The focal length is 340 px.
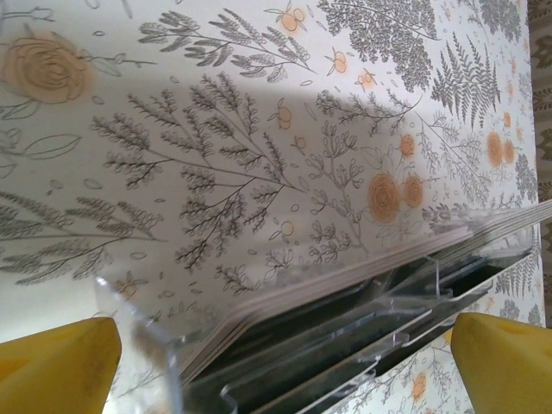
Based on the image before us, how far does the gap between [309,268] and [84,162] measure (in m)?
0.137

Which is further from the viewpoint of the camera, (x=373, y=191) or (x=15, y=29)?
(x=373, y=191)

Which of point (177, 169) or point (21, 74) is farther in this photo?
point (177, 169)

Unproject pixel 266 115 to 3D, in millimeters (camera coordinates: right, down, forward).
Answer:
(-7, -55, 198)

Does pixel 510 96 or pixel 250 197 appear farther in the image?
pixel 510 96

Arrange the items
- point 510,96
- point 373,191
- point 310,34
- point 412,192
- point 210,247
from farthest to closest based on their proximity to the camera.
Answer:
point 510,96 → point 412,192 → point 373,191 → point 310,34 → point 210,247

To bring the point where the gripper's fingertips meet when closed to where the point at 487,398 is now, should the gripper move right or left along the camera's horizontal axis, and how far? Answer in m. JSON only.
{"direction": "right", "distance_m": 0.046}

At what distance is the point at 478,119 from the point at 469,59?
6.4cm

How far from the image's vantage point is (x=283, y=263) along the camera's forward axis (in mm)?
202

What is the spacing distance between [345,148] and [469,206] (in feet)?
0.615

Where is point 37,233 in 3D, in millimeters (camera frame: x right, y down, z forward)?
(-95, 10, 131)

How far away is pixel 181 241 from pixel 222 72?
9.4 cm

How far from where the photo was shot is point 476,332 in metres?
0.083

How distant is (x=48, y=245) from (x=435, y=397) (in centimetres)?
31.8

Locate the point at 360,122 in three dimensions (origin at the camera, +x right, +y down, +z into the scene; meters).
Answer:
(0.060, -0.063, 0.247)

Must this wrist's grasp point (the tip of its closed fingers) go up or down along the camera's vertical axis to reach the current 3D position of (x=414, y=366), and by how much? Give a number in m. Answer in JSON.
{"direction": "down", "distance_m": 0.097}

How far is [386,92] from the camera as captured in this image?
26.7cm

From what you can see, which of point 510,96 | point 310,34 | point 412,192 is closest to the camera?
point 310,34

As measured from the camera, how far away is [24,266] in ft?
0.422

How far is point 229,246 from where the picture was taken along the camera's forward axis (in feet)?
0.594

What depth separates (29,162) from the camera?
0.131m

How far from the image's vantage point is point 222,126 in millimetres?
181

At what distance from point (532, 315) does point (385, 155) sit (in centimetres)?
34.9

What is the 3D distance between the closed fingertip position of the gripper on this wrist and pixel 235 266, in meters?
0.093

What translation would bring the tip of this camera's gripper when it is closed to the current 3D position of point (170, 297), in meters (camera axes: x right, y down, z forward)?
(-0.054, 0.009, 0.067)

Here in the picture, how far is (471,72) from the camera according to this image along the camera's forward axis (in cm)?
35.8

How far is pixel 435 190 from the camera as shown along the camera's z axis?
30.5cm
